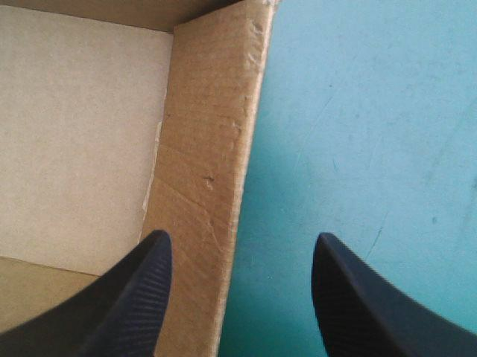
Question: fingertips—the box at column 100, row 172 distance?
Answer: 6.4 inches.

